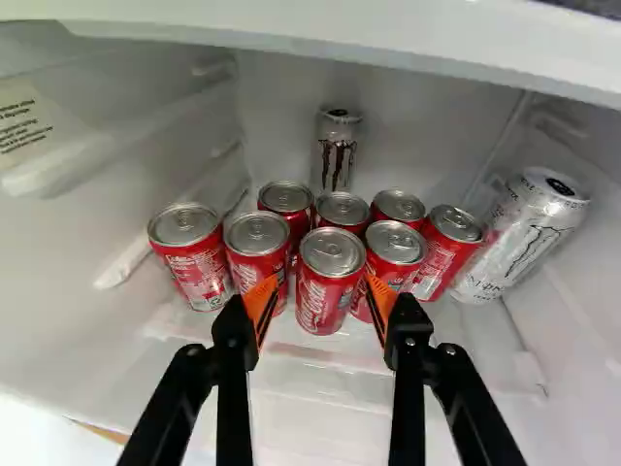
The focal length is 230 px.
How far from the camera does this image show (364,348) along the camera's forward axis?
23.6cm

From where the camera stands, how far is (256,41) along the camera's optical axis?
0.079 metres

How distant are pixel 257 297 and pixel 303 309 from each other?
0.067 m

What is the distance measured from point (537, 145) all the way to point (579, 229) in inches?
4.78

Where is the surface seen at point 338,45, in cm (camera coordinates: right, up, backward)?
(0.6, 6.3, -7.3)

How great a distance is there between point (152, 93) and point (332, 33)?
0.188 meters

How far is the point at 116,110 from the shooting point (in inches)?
6.19

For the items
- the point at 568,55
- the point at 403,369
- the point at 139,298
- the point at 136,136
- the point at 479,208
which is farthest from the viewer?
the point at 479,208

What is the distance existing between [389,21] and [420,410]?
0.134 metres

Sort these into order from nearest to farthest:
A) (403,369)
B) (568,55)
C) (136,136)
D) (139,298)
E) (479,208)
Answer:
1. (568,55)
2. (403,369)
3. (136,136)
4. (139,298)
5. (479,208)

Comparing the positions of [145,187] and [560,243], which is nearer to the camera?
[145,187]

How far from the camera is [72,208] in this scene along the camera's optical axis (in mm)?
141

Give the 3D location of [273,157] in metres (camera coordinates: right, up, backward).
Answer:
(-0.074, 0.134, -0.367)

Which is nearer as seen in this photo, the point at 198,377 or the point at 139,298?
the point at 198,377

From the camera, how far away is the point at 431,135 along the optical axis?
32.6 centimetres

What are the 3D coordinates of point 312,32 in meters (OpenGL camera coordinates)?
(-0.002, 0.064, -0.070)

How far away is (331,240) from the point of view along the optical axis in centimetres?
19.3

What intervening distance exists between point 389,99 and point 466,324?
11.74 inches

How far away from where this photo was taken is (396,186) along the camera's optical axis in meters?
0.383

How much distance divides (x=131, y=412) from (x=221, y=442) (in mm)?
216

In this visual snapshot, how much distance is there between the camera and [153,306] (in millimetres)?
225

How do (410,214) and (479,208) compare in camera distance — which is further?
(479,208)

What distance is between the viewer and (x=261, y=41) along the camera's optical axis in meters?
0.078
